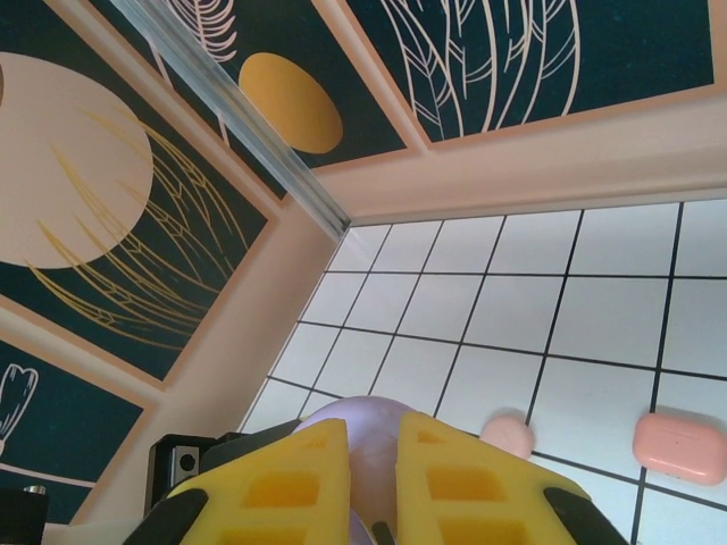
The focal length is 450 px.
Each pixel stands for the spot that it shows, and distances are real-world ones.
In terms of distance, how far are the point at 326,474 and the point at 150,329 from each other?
64.1 cm

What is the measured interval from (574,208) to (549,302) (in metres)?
0.139

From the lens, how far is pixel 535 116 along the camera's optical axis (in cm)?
50.9

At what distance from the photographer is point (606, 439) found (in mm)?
384

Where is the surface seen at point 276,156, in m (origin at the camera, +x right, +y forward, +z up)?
(-0.146, 0.755, 0.204)

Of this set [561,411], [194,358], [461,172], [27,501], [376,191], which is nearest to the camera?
[27,501]

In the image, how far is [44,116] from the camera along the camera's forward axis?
53.7 cm

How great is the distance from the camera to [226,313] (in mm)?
714

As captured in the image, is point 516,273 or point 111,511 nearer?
point 516,273

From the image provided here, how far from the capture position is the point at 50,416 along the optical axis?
1.799 ft

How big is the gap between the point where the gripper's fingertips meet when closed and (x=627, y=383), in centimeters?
39.3

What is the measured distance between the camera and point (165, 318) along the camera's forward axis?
0.648 m

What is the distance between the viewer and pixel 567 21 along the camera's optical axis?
41.1 centimetres

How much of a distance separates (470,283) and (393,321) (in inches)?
4.59

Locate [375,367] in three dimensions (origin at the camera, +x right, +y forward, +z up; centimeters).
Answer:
(1.6, 58.3, -11.7)

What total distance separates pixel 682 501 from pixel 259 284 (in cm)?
61.5

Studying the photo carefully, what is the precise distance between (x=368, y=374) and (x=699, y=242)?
0.390m

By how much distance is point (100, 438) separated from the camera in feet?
1.927

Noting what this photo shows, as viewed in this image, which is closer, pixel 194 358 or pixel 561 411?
pixel 561 411

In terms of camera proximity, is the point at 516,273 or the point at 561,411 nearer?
the point at 561,411

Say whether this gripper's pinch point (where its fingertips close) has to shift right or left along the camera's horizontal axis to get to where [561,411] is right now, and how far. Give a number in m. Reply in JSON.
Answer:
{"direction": "right", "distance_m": 0.184}

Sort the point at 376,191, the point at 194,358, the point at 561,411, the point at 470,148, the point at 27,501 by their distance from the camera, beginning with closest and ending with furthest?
1. the point at 27,501
2. the point at 561,411
3. the point at 470,148
4. the point at 194,358
5. the point at 376,191

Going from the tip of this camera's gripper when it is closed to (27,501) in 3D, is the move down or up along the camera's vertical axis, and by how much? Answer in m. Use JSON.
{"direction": "down", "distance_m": 0.026}

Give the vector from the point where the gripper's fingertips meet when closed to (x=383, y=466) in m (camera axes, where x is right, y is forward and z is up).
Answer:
(0.002, 0.001, -0.005)

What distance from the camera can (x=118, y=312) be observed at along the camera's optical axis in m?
0.603

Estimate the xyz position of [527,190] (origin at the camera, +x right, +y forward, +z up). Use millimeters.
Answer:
(223, 606, 118)

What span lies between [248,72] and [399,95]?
0.237 m
